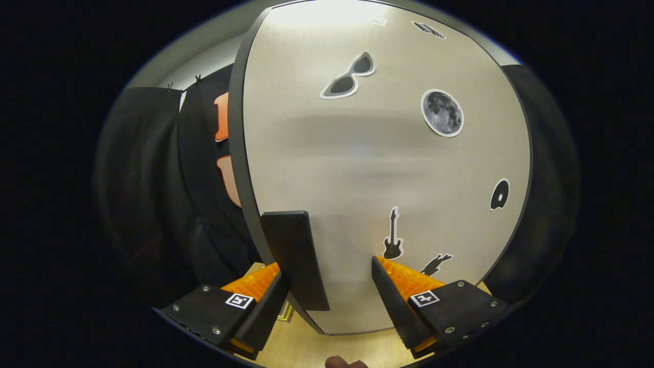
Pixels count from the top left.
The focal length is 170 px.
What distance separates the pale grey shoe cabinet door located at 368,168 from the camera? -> ~11.5 cm.
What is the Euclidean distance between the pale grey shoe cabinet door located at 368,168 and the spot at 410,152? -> ~3.5 cm.
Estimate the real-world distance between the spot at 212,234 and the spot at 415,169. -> ~91.8 cm.
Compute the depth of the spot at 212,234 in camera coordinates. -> ~67.2 cm.
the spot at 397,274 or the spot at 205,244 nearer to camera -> The spot at 397,274.
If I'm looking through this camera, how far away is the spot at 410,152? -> ~11.1 cm.
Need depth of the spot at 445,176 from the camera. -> ~11.6 cm.
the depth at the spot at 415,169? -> ~11.5 cm.
